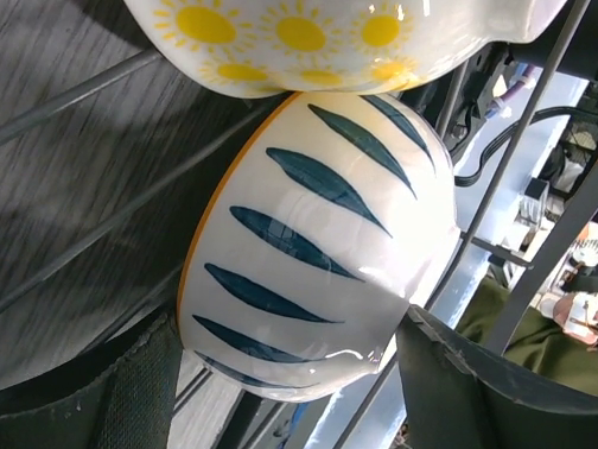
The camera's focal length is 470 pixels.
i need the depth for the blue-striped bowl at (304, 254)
roughly 11.2 centimetres
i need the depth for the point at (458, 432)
roughly 8.4 centimetres
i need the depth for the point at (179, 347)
roughly 12.8 centimetres
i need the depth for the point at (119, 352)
roughly 9.3 centimetres
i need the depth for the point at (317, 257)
roughly 11.2 centimetres
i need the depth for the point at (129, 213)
roughly 12.8 centimetres
